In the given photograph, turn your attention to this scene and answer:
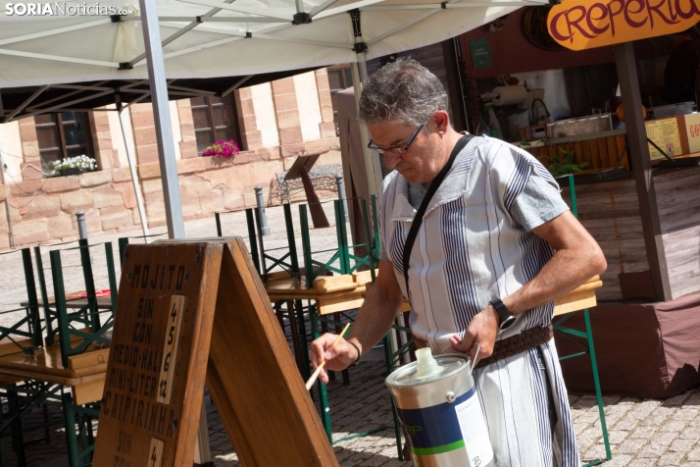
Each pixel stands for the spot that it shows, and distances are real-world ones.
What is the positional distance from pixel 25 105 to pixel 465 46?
332cm

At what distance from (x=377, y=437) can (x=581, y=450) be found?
1.25m

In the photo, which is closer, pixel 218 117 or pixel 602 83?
pixel 602 83

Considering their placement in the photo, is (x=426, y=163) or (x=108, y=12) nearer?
(x=426, y=163)

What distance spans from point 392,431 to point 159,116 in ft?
9.67

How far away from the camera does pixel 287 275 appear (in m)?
5.84

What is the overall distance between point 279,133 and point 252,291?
19.5 meters

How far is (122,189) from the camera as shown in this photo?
61.9 feet

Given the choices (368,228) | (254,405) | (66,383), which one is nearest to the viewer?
(254,405)

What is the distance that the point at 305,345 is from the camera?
552 centimetres

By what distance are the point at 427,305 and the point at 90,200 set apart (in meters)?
17.2

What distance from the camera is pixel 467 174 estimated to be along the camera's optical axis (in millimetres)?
2109

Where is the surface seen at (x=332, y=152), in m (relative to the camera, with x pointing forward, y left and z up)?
(21.75, 0.41, 1.93)

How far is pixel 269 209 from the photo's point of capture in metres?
19.8

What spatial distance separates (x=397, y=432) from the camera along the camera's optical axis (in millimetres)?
4758

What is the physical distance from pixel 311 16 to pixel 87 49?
48.2 inches

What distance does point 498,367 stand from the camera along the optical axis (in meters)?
2.11

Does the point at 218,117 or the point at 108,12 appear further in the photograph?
the point at 218,117

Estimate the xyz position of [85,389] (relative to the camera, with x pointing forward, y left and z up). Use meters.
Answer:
(3.86, 1.12, -0.66)

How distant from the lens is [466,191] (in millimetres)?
2096

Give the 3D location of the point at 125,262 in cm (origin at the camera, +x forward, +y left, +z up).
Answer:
(233, 57, -7)

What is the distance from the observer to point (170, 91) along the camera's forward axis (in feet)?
24.0

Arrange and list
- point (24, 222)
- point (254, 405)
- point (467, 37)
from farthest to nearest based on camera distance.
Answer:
point (24, 222), point (467, 37), point (254, 405)
